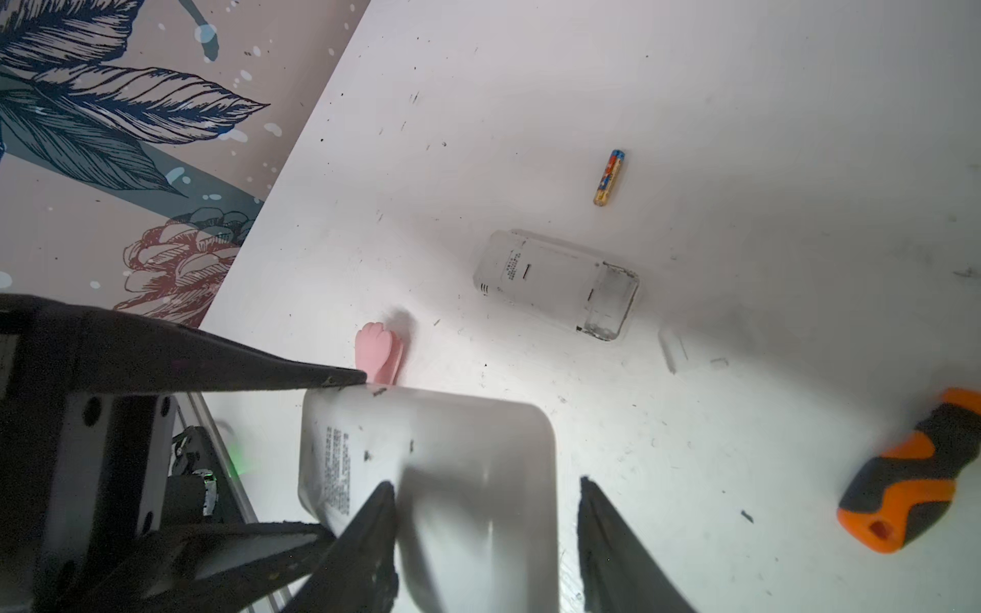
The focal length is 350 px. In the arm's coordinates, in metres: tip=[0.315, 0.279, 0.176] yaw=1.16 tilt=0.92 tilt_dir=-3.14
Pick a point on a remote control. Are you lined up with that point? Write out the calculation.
Remote control: at (451, 434)
Where the gripper would land if lowered straight down: (485, 497)
Offset right in the picture ≈ -0.001 m
Offset up in the picture ≈ 0.015 m
Picture right, in the arm's axes = (cos(yaw), sin(yaw)) = (cos(1.16), sin(1.16)) = (0.399, 0.917)
Picture up, in the arm's axes = (-sin(yaw), cos(yaw)) = (-0.917, 0.399)
Move = offset right × picture right + offset up × picture up = -0.001 × (0.399, 0.917) + 0.015 × (-0.917, 0.399) = (-0.014, 0.005) m
Target = tip + move = (0.315, 0.279) + (-0.014, 0.005) = (0.301, 0.284) m
Length of the move = √((-0.014)² + 0.005²) = 0.015 m
Lined up (within 0.02 m)? 0.015 < 0.02, so yes
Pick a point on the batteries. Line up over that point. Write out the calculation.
Batteries: at (609, 178)
Where the gripper would land if lowered straight down: (485, 497)
Offset right in the picture ≈ 0.032 m
Offset up in the picture ≈ 0.192 m
Picture right, in the arm's axes = (cos(yaw), sin(yaw)) = (cos(1.16), sin(1.16)) = (0.399, 0.917)
Picture up, in the arm's axes = (-sin(yaw), cos(yaw)) = (-0.917, 0.399)
Move = offset right × picture right + offset up × picture up = 0.032 × (0.399, 0.917) + 0.192 × (-0.917, 0.399) = (-0.163, 0.106) m
Target = tip + move = (0.315, 0.279) + (-0.163, 0.106) = (0.152, 0.385) m
Length of the move = √((-0.163)² + 0.106²) = 0.194 m
Lined up to begin with (within 0.02 m)? 0.194 ≥ 0.02, so no
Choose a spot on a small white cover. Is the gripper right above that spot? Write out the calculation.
Small white cover: at (673, 350)
Where the gripper would land if lowered straight down: (485, 497)
Offset right in the picture ≈ 0.054 m
Offset up in the picture ≈ 0.063 m
Picture right, in the arm's axes = (cos(yaw), sin(yaw)) = (cos(1.16), sin(1.16)) = (0.399, 0.917)
Picture up, in the arm's axes = (-sin(yaw), cos(yaw)) = (-0.917, 0.399)
Move = offset right × picture right + offset up × picture up = 0.054 × (0.399, 0.917) + 0.063 × (-0.917, 0.399) = (-0.036, 0.075) m
Target = tip + move = (0.315, 0.279) + (-0.036, 0.075) = (0.279, 0.354) m
Length of the move = √((-0.036)² + 0.075²) = 0.083 m
Lined up (within 0.02 m)? 0.083 ≥ 0.02, so no
